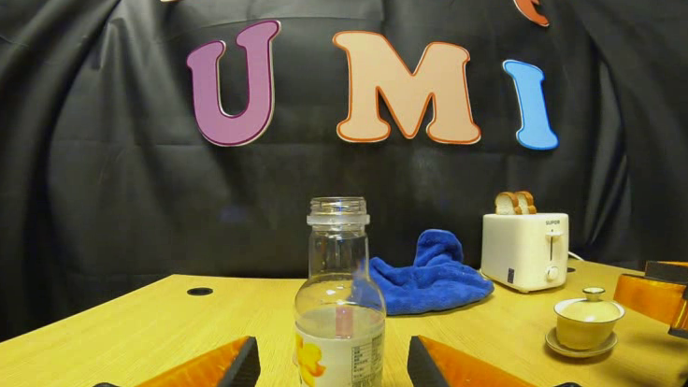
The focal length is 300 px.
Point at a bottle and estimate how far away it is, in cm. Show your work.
Location: (337, 299)
Endpoints: (294, 315), (384, 315)
Apparent size = 384 − 294 = 90 px
Real size ≈ 5.2 cm
Distance from the camera = focal length × real size ÷ apparent size = 300 × 5.2 ÷ 90 = 17.3 cm
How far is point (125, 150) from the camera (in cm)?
59.4
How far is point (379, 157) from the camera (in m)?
0.621
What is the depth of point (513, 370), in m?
0.218
